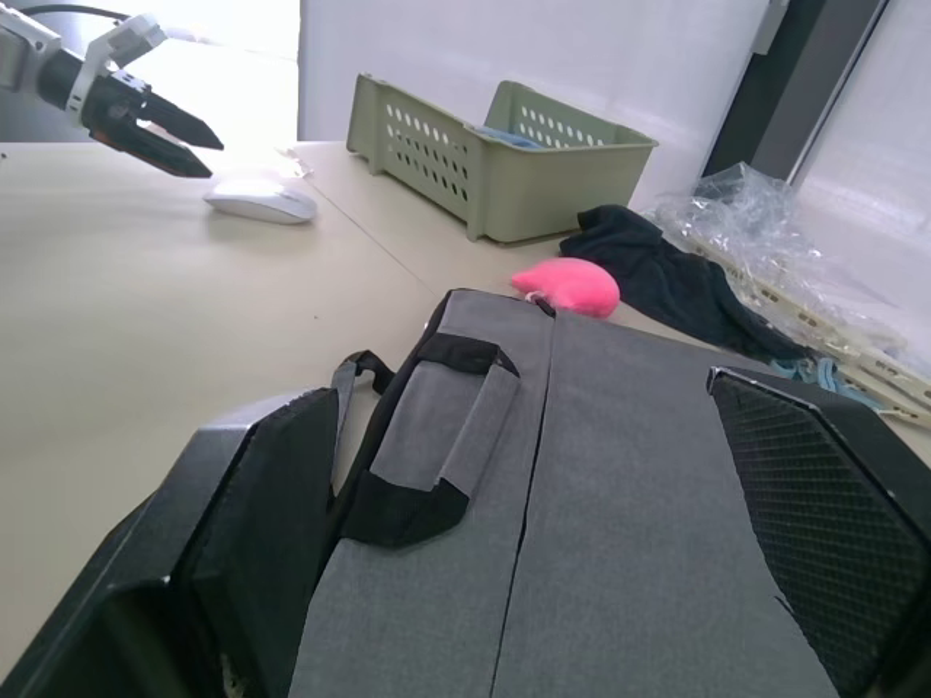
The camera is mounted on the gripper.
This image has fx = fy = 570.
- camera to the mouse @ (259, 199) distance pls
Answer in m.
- Approximately 0.569 metres
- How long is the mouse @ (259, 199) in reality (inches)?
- Approximately 4.0 inches
